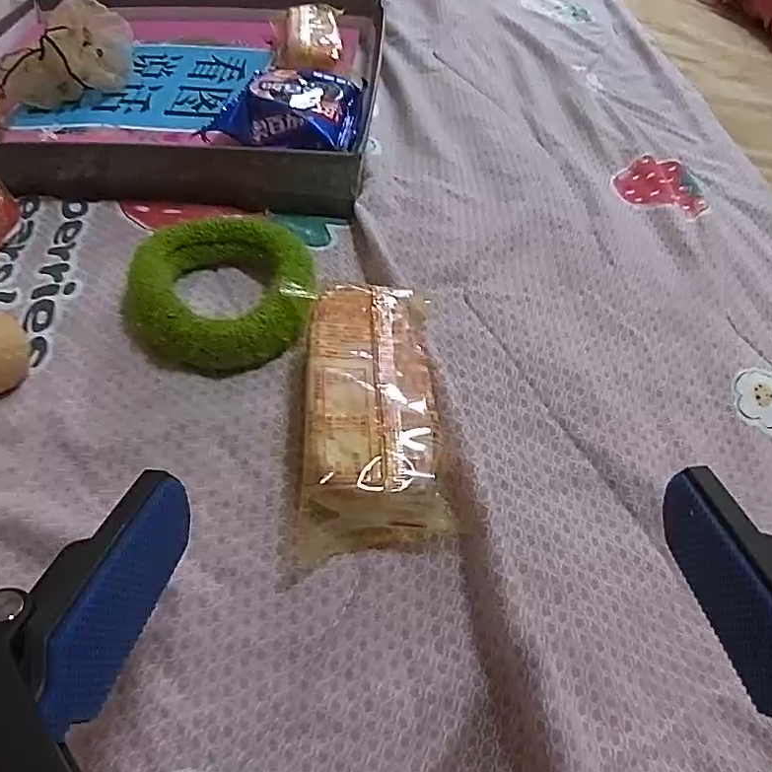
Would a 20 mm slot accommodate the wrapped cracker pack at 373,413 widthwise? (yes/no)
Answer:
no
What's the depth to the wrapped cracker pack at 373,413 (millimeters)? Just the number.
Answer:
178
